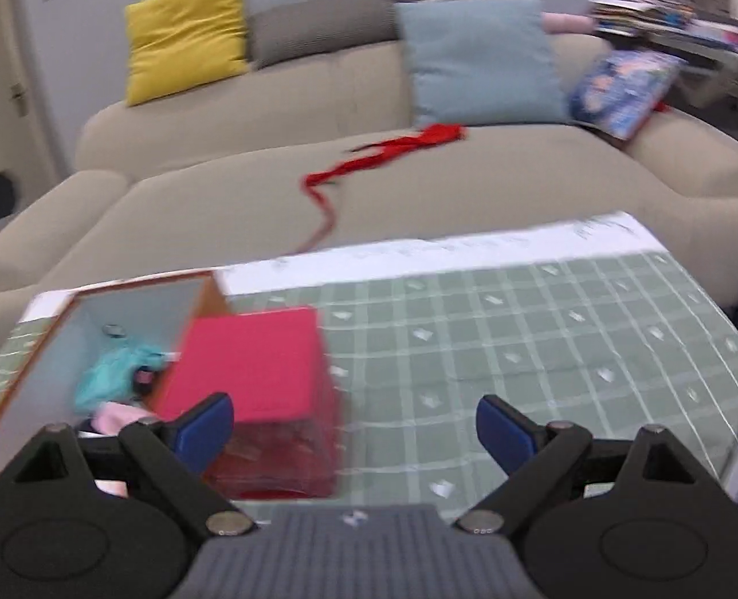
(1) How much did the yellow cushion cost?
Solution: Can't tell from the photo.
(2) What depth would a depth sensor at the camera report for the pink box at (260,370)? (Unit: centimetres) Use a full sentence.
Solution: Relative to the camera, the pink box at (260,370) sits at a depth of 30.7 centimeters.
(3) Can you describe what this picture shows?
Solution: A robot gripper with blue pads is in front of a table with a green checked cover, which holds an open box of items and a pinkish-red box, with a beige sofa and cushions behind it.
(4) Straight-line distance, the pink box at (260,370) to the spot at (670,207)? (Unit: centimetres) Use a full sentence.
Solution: distance from the pink box at (260,370) to the spot at (670,207) is roughly 81.9 centimeters
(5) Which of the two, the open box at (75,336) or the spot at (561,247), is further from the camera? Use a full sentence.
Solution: Seen from the camera, of the open box at (75,336) and the spot at (561,247) the further one is the spot at (561,247).
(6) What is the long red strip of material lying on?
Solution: It is lying on the seat of the beige sofa.
